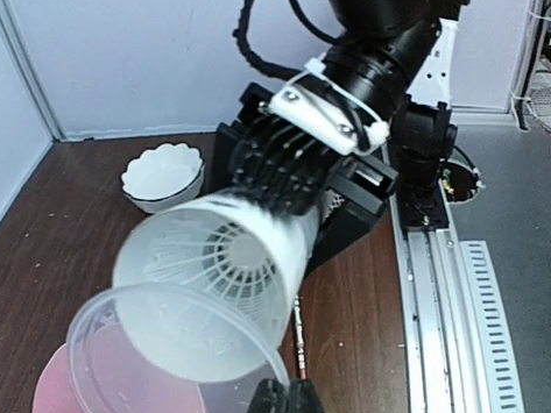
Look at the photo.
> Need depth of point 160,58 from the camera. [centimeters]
70.3 cm
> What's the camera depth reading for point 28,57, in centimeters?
70.4 cm
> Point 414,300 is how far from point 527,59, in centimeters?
50.6 cm
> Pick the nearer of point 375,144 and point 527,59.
Point 375,144
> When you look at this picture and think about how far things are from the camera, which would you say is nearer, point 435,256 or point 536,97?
Point 435,256
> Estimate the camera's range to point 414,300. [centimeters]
44.8 cm
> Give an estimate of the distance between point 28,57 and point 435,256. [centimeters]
87.6 cm
